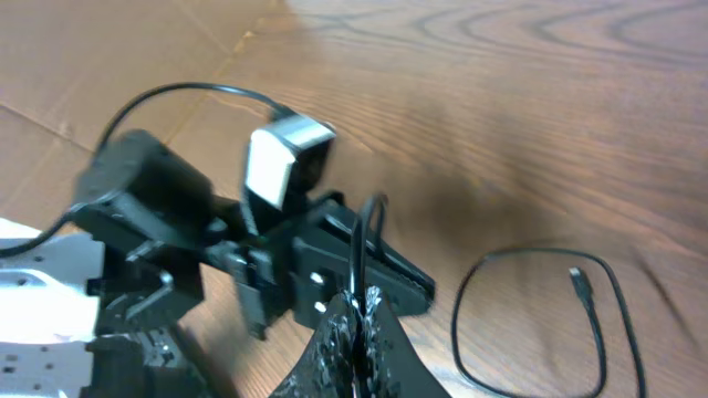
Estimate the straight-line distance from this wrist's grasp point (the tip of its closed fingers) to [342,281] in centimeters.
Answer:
11.2

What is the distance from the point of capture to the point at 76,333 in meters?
0.244

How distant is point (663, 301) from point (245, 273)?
331 mm

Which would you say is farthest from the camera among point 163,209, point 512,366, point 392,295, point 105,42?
point 105,42

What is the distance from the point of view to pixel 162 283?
0.256 meters

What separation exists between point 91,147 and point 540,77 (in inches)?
35.15

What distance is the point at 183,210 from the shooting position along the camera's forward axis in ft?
0.764

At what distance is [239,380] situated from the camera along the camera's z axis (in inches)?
18.18

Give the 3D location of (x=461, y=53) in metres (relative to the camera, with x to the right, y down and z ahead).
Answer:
(0.164, -0.212, 0.528)

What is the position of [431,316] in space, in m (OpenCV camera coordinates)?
(0.086, 0.126, 0.378)

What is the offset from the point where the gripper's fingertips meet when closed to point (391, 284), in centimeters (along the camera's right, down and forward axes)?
(2.2, 1.3, 10.1)

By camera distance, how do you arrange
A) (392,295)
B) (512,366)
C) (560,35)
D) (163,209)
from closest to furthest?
(392,295) → (163,209) → (512,366) → (560,35)

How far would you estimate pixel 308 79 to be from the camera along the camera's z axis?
2.305ft

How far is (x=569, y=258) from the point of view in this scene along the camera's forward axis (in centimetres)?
33.9

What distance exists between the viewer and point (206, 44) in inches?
34.61

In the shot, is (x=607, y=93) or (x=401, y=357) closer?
(x=401, y=357)

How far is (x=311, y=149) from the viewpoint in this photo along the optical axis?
0.645 ft

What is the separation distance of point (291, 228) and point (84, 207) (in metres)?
0.120

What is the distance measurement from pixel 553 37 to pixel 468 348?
40.2 centimetres

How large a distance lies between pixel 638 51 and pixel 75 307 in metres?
0.579

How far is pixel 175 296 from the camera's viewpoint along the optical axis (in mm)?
259

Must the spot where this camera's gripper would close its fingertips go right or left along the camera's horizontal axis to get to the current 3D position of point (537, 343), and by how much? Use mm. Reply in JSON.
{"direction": "right", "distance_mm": 168}

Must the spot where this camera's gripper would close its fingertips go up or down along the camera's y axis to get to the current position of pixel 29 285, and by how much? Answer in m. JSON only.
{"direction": "down", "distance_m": 0.021}

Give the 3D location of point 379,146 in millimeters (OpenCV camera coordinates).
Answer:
(43, -74, 526)

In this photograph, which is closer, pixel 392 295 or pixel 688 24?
pixel 392 295

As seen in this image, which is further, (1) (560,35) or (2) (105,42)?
(2) (105,42)

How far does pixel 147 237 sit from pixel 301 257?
0.107m
